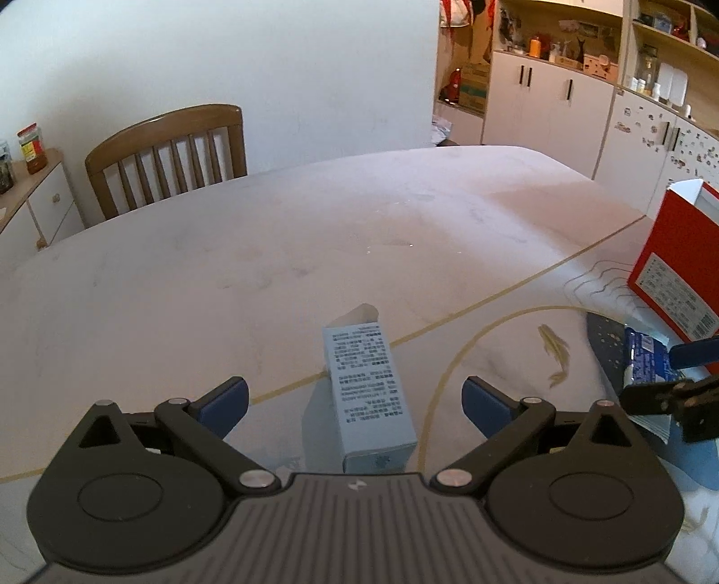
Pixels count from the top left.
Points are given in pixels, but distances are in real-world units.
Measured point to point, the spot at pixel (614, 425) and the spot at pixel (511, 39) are 2773 millimetres apart.
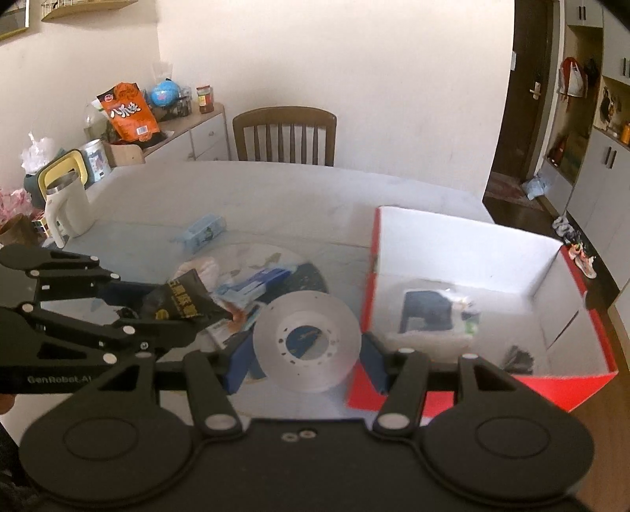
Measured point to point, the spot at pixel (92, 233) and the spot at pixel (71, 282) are 505 millimetres apart.
